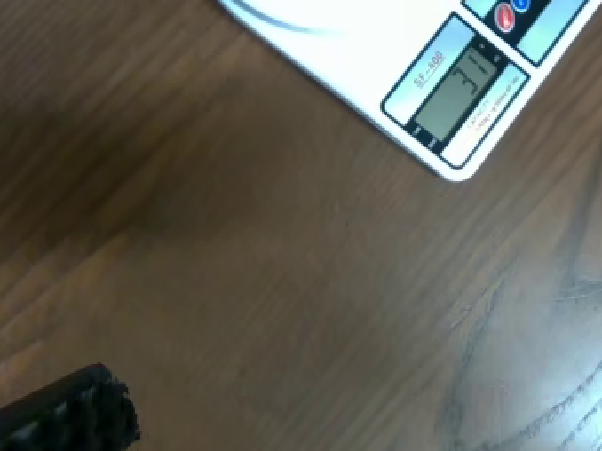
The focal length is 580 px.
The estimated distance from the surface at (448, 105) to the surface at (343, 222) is 3.4 in.
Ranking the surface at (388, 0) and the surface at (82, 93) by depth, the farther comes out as the surface at (82, 93).
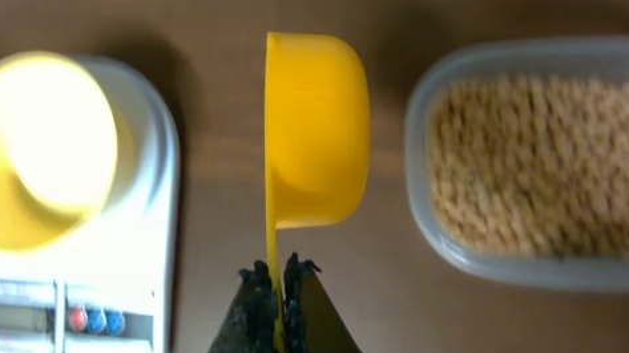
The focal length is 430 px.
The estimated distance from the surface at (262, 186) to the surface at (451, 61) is 5.8 in.
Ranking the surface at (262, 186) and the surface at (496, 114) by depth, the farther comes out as the surface at (262, 186).
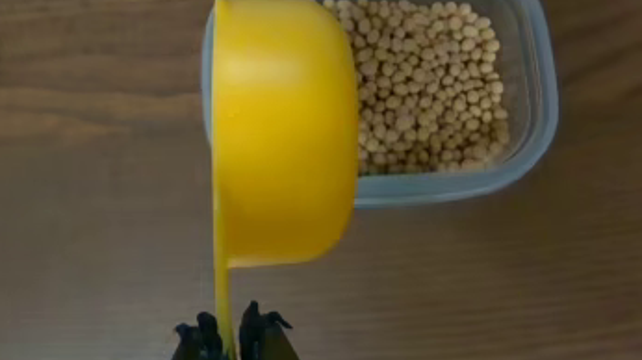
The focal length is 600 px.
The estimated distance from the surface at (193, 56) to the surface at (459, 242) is 7.3 in.
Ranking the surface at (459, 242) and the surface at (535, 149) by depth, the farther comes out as the surface at (459, 242).
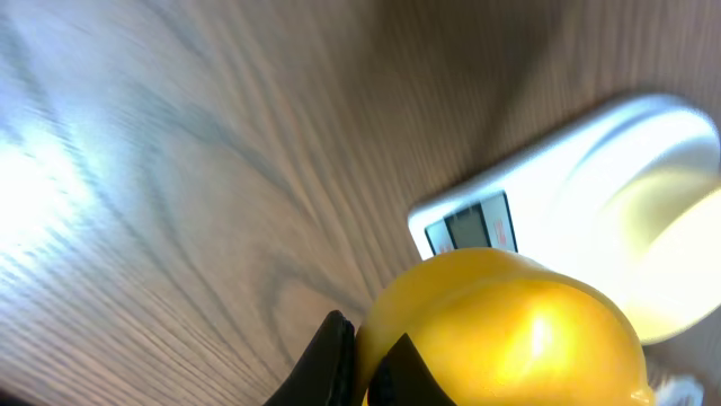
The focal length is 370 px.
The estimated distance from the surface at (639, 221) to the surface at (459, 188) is 4.1 in.
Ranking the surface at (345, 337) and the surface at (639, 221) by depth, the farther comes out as the surface at (639, 221).
